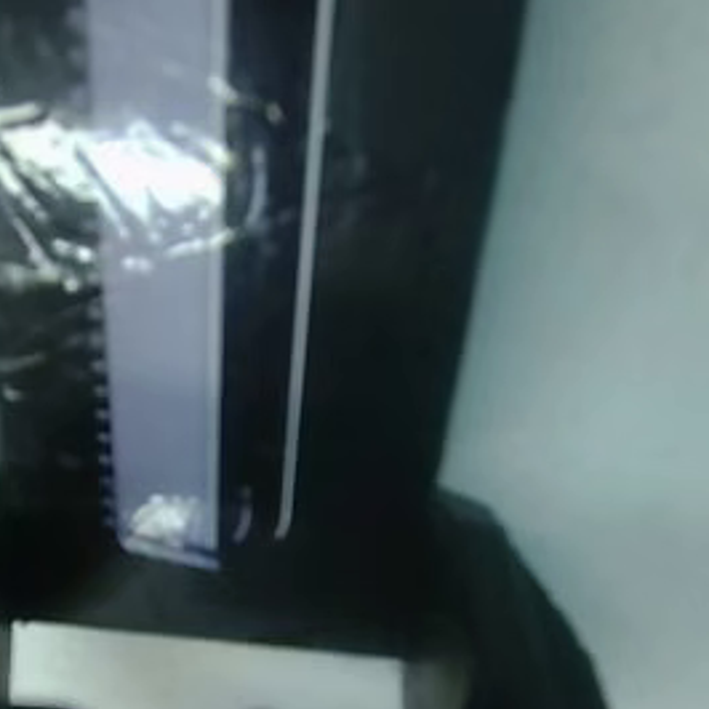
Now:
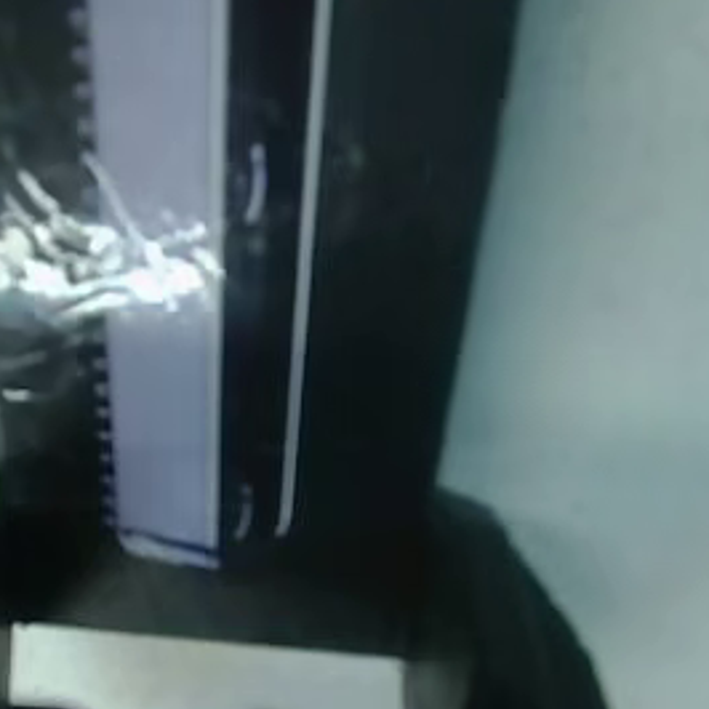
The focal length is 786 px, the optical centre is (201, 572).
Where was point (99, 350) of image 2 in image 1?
moved
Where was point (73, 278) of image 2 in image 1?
moved
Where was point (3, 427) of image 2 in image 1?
on the gripper
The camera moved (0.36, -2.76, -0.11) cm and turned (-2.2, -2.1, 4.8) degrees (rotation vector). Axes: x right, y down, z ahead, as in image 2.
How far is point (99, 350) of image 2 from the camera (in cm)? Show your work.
Same point in image 1: it moved, so can't triangulate
Estimated depth ≈ 9.2 cm
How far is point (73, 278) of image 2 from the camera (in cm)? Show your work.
Same point in image 1: it moved, so can't triangulate
Estimated depth ≈ 8.9 cm
